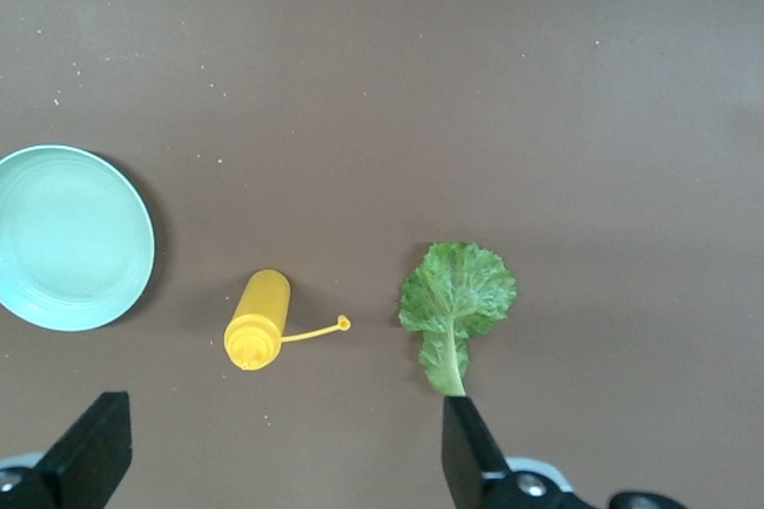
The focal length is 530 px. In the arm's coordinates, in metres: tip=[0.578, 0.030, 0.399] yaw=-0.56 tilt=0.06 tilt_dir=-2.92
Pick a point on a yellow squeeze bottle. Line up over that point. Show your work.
Yellow squeeze bottle: pixel (259, 319)
Going straight down, the gripper lands at: (328, 211)
Offset right in the image ≈ -0.054 m
Offset up in the image ≈ -0.068 m
Image right, in the arm's axes = (cos(yaw), sin(yaw)) = (cos(-0.56), sin(-0.56)) = (0.847, -0.531)
Image up, in the arm's axes = (-sin(yaw), cos(yaw)) = (0.531, 0.847)
Move = offset right * image right + offset up * image up = -0.054 * (0.847, -0.531) + (-0.068) * (0.531, 0.847) = (-0.082, -0.029) m
Target = tip + move = (0.578, 0.030) + (-0.082, -0.029) = (0.496, 0.001) m
Length of the move = sqrt((-0.082)^2 + (-0.029)^2) = 0.087 m
Lined up before the move (within 0.02 m)? 0.087 >= 0.02, so no
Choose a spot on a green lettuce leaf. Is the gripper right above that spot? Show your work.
Green lettuce leaf: pixel (457, 295)
Going straight down, the gripper lands at: (328, 211)
Offset right in the image ≈ 0.134 m
Offset up in the image ≈ -0.088 m
Image right, in the arm's axes = (cos(yaw), sin(yaw)) = (cos(-0.56), sin(-0.56)) = (0.847, -0.531)
Image up, in the arm's axes = (-sin(yaw), cos(yaw)) = (0.531, 0.847)
Move = offset right * image right + offset up * image up = 0.134 * (0.847, -0.531) + (-0.088) * (0.531, 0.847) = (0.067, -0.146) m
Target = tip + move = (0.578, 0.030) + (0.067, -0.146) = (0.645, -0.116) m
Length of the move = sqrt(0.067^2 + (-0.146)^2) = 0.161 m
Lined up (within 0.02 m)? 0.161 >= 0.02, so no
